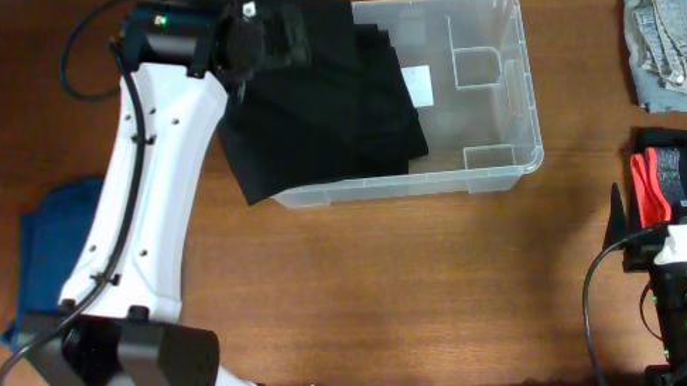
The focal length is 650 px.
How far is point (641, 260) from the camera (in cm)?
72.3
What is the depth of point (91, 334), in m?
0.464
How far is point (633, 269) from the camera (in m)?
0.751
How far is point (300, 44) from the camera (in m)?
0.691
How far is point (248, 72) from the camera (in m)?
0.666
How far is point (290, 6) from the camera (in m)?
0.691
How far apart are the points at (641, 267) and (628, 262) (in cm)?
3.2
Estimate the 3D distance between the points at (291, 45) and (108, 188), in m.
0.291
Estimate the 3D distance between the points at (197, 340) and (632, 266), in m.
0.489
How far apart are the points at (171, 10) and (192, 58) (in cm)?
4.7
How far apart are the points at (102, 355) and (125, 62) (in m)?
0.209
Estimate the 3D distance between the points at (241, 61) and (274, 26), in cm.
15.6
